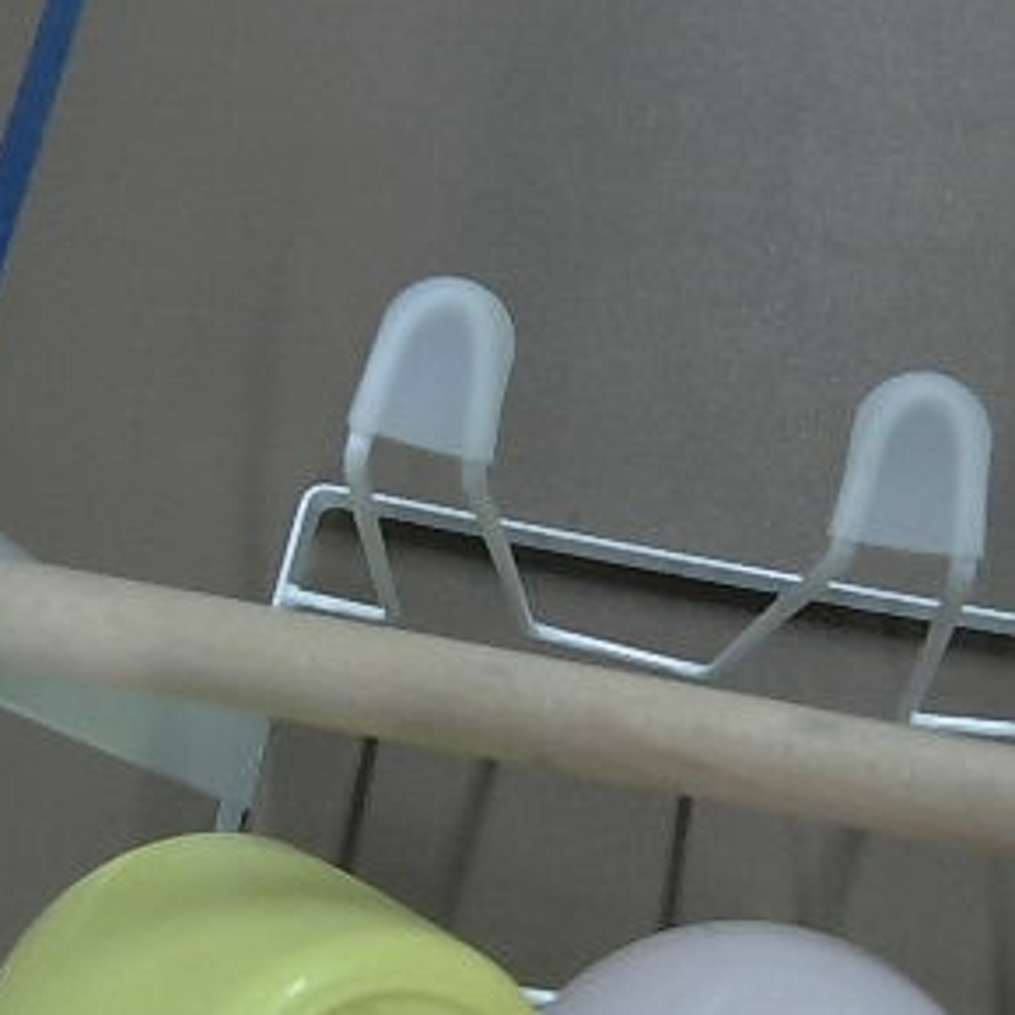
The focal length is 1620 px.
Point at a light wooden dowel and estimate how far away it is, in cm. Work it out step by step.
Location: (414, 691)
Edges: (854, 825), (873, 722)
Size in pixels = sqrt((873 - 854)**2 + (825 - 722)**2) = 105 px
Actual size ~ 1.3 cm
Depth = focal length * actual size / size in pixels = 1620 * 1.3 / 105 = 20.1 cm
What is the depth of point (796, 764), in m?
0.19
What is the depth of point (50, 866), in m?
0.36
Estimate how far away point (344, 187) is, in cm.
40.0
